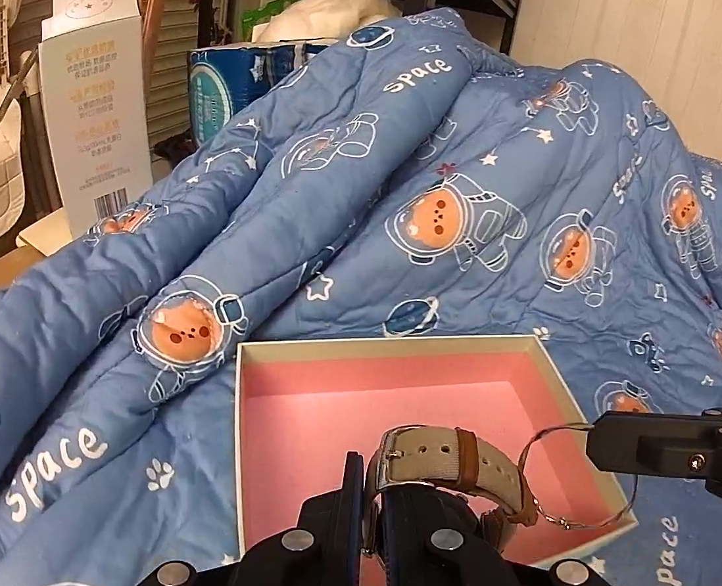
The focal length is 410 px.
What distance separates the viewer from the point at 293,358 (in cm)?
23.3

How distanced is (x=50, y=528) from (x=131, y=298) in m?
0.141

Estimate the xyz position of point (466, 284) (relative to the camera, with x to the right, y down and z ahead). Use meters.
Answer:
(0.088, -0.008, 0.329)

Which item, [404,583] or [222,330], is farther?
[222,330]

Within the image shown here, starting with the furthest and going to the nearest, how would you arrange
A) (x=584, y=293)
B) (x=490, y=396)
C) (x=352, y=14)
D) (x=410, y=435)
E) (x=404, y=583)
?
1. (x=352, y=14)
2. (x=584, y=293)
3. (x=490, y=396)
4. (x=410, y=435)
5. (x=404, y=583)

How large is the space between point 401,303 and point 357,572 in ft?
0.848

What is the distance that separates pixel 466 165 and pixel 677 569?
34.7 cm

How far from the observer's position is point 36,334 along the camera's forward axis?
0.158 m

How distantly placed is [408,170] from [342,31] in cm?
36.5

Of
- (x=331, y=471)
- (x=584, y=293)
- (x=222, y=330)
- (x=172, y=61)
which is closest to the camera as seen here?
(x=331, y=471)

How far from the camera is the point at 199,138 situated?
0.500 metres

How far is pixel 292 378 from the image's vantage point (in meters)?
0.244

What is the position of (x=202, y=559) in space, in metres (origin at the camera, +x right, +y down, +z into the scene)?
(-0.080, 0.127, 0.155)

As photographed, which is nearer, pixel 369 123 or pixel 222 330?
pixel 222 330

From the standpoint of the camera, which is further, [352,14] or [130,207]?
[352,14]

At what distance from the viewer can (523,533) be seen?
19.1cm

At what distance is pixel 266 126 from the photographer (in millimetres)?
346

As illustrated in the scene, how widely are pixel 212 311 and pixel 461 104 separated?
0.295 metres

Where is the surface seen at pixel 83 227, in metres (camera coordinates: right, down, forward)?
(-0.323, -0.090, 0.388)

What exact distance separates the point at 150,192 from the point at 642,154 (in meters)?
0.493

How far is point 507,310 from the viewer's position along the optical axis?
1.114ft

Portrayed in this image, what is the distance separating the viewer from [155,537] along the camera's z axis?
0.517ft

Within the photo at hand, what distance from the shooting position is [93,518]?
14.6cm
